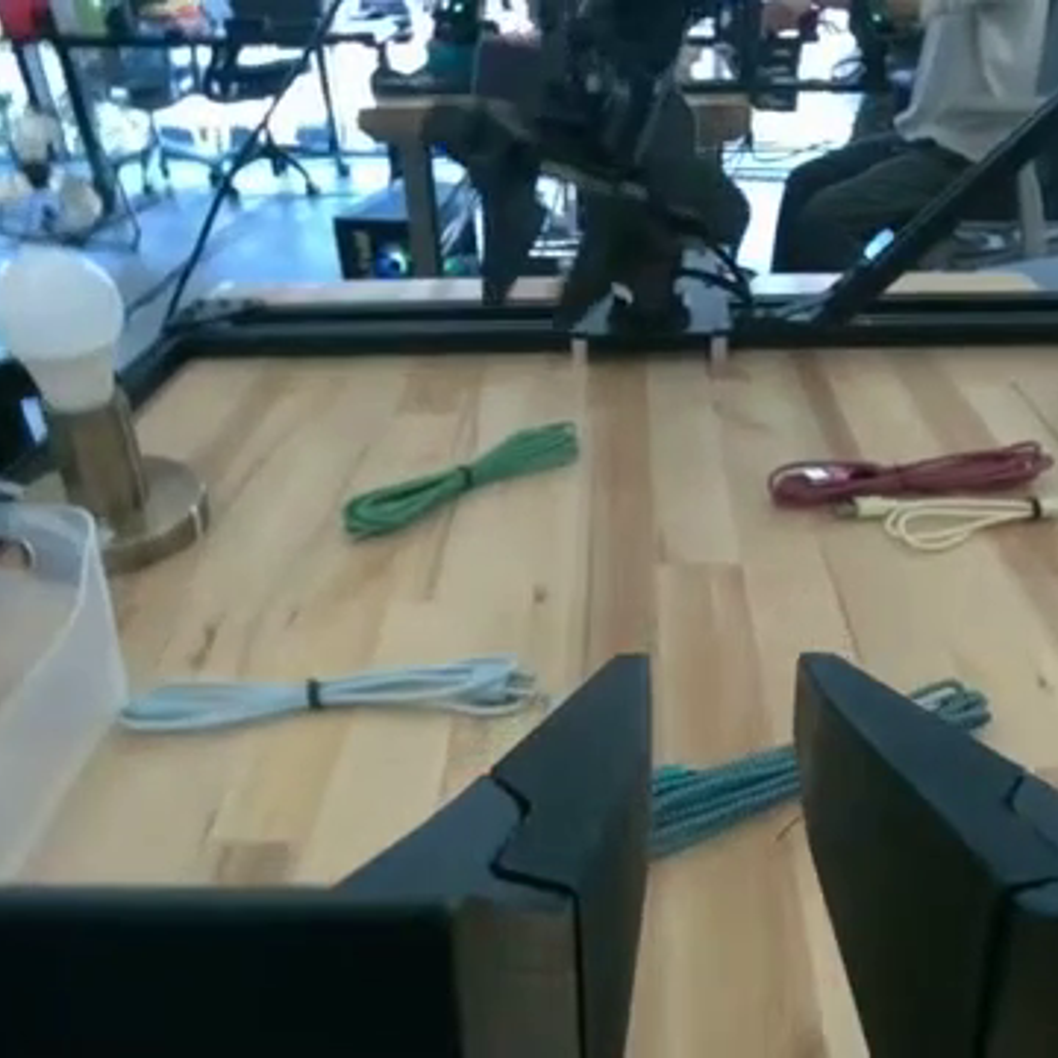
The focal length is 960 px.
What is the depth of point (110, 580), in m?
0.49
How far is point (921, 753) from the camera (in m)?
0.08
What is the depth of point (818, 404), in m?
0.66
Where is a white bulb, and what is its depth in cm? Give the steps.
Position in the image: (57, 304)
Edges: (21, 359), (116, 286)
Apparent span = √((116 - 21)² + (359 - 286)²) = 120 px
Real span ≈ 5.6 cm
Distance = focal length · real span / apparent span = 960 · 5.6 / 120 = 44.8 cm
